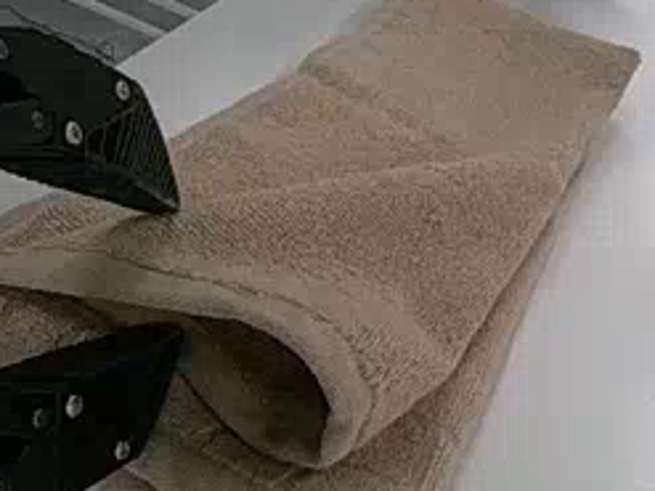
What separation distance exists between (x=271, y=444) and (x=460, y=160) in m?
0.172

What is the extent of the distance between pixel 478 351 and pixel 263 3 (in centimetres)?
29.6

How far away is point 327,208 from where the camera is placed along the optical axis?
9.12 inches

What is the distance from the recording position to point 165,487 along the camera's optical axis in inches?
6.94

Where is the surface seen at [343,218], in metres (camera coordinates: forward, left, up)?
(0.232, -0.007, 0.010)

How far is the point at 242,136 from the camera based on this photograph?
0.959 ft

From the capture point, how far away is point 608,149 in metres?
0.371

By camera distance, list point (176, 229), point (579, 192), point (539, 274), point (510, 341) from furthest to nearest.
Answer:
point (579, 192) → point (539, 274) → point (510, 341) → point (176, 229)

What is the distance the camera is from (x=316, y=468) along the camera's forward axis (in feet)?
0.600

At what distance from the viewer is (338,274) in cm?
21.7

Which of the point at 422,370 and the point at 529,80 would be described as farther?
the point at 529,80

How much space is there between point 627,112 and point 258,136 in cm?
28.9

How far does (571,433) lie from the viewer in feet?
0.702

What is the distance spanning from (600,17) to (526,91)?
0.251m

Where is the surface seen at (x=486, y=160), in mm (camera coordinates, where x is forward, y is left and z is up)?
(292, -82, 44)

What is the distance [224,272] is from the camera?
198 mm

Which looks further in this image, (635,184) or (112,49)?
(112,49)

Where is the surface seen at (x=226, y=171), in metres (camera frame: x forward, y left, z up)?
(0.275, 0.046, 0.034)

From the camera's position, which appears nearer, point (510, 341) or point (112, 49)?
point (510, 341)

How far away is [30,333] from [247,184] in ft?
0.363

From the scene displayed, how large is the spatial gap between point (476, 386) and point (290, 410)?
0.075m

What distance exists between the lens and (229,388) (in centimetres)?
19.8

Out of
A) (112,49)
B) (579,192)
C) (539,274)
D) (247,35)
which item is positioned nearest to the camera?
(539,274)
